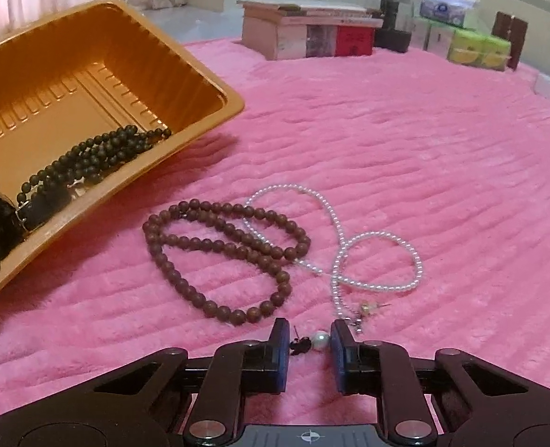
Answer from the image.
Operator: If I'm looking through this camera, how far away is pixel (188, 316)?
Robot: 181 mm
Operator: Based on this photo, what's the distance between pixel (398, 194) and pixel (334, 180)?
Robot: 53 mm
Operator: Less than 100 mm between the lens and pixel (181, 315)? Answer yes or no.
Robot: No
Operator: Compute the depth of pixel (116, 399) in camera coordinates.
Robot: 63 mm
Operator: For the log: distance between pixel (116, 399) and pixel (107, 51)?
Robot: 365 mm
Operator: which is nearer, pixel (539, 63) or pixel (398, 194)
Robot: Pixel (398, 194)
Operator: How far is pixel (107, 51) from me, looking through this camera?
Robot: 315 mm
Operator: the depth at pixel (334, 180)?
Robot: 282 mm
